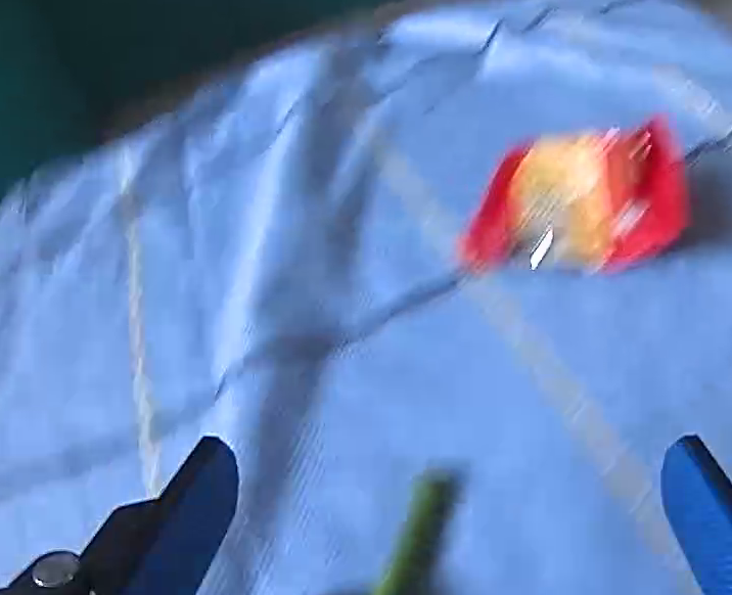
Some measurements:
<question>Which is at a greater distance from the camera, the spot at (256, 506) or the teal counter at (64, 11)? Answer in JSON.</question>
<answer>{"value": "teal counter at (64, 11)"}</answer>
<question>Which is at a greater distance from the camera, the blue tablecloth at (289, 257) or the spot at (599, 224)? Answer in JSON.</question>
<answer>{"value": "blue tablecloth at (289, 257)"}</answer>
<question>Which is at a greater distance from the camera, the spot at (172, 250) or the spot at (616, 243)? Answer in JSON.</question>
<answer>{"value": "spot at (172, 250)"}</answer>
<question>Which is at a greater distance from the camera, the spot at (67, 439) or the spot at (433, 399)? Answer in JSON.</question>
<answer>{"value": "spot at (67, 439)"}</answer>
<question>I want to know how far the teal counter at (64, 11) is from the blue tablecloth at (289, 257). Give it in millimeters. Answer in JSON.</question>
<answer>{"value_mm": 1548}</answer>
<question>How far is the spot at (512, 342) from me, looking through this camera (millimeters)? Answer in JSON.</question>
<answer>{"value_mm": 220}</answer>
